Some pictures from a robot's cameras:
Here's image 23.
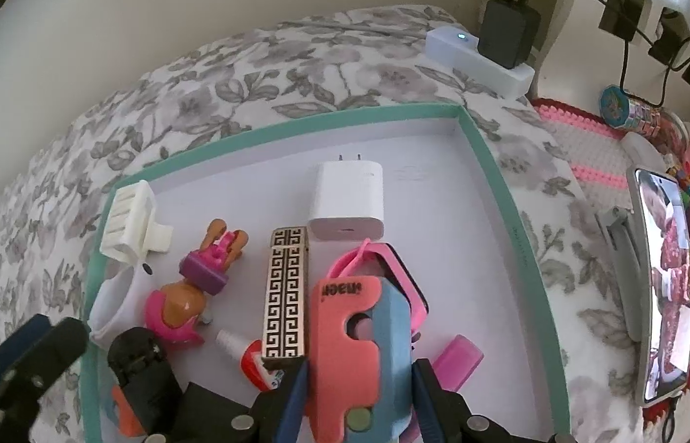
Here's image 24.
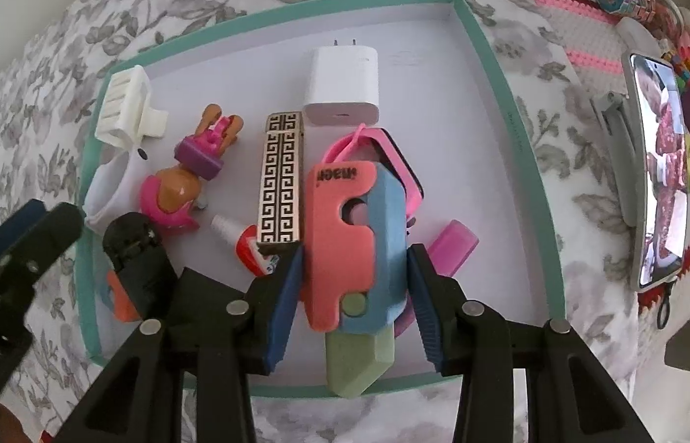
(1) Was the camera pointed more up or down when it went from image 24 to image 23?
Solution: Up.
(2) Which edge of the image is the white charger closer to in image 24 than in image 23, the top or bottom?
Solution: Top.
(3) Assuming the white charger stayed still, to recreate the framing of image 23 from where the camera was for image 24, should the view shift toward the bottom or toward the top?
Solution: Toward the top.
